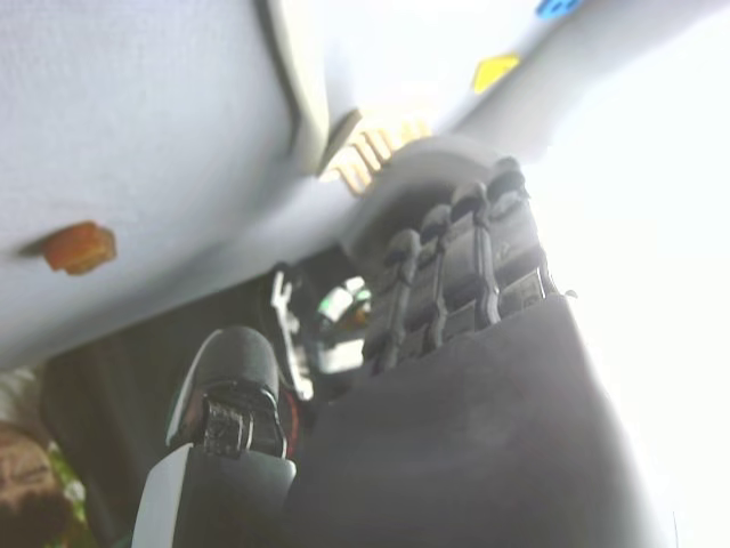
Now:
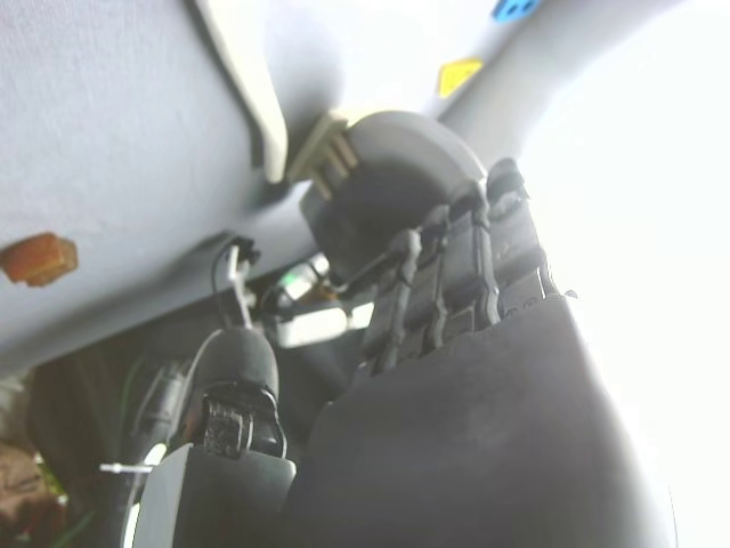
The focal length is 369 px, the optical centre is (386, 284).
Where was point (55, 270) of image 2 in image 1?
[94, 258]
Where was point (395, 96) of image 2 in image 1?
[431, 91]
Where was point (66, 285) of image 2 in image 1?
[97, 275]
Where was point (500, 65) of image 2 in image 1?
[535, 62]
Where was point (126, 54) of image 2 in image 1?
[189, 43]
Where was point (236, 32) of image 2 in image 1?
[301, 23]
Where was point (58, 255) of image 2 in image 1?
[99, 244]
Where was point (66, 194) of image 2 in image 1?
[111, 183]
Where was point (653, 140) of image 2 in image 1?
[686, 141]
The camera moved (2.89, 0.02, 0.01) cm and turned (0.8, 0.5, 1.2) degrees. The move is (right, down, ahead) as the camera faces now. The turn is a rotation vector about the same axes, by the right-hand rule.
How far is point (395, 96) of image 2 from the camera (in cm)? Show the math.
Match in image 1: (431, 91)
Lens distortion: small
With the camera's turn undone = (431, 91) rotated by (-0.8, -0.5, -1.2) degrees = (423, 97)
Disparity in x = 423 − 395 = 28 px
Pixels from centre = 423 − 386 = 37 px
Depth = (focal length × move right − pixels from centre × move ahead) ÷ disparity = (369 × 2.89 − 37 × 0.01) ÷ 28 = (1066.41 − 0.37) ÷ 28 = 1066.04 ÷ 28 = 38.1 cm
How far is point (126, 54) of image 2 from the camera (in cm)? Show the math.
Match in image 1: (189, 43)
Lens distortion: small
With the camera's turn undone = (189, 43) rotated by (-0.8, -0.5, -1.2) degrees = (182, 53)
Disparity in x = 182 − 126 = 56 px
Pixels from centre = 182 − 386 = -204 px
Depth = (focal length × move right − pixels from centre × move ahead) ÷ disparity = (369 × 2.89 − (-204) × 0.01) ÷ 56 = (1066.41 − (-2.04)) ÷ 56 = 1068.45 ÷ 56 = 19.1 cm
